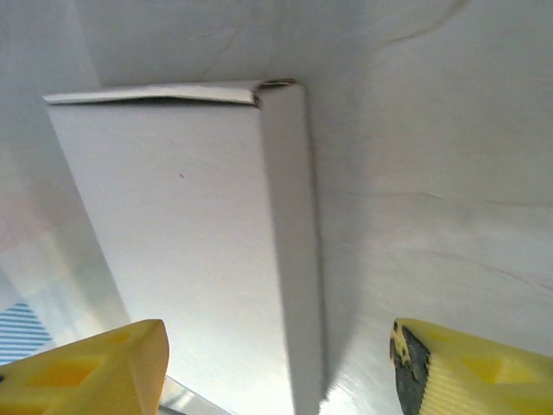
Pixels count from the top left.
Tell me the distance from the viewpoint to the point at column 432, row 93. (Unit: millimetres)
103 mm
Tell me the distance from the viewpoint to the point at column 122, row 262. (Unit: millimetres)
202 mm
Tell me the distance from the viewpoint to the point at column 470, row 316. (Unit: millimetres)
129 mm
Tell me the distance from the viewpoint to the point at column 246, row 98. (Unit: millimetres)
106 mm
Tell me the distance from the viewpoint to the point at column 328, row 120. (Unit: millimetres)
126 mm
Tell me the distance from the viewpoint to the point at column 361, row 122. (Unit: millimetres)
119 mm
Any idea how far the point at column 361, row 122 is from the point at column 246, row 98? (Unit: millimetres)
42 mm
